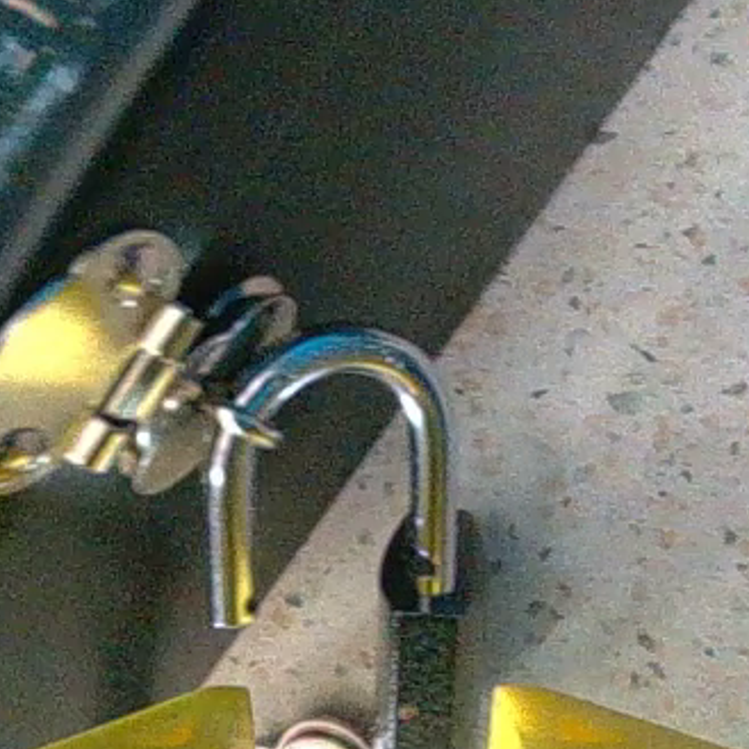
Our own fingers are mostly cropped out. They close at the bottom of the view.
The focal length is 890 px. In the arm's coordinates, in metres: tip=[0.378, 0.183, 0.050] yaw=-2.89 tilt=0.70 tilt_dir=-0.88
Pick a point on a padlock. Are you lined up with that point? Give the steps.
Padlock: at (420, 693)
Spot straight below the gripper: (420, 704)
Error right in the image ≈ -0.001 m
Error up in the image ≈ 0.001 m
Image right, in the arm's axes = (cos(yaw), sin(yaw)) = (cos(-2.89), sin(-2.89)) = (-0.969, -0.249)
Image up, in the arm's axes = (-sin(yaw), cos(yaw)) = (0.249, -0.969)
Move = error right × image right + error up × image up = -0.001 × (-0.969, -0.249) + 0.001 × (0.249, -0.969) = (0.001, -0.001) m
Goal = tip + move = (0.378, 0.183) + (0.001, -0.001) = (0.379, 0.182) m
Distance to move = √(0.001² + (-0.001)²) = 0.001 m
Lined up (within 0.02 m)? 0.001 < 0.02, so yes
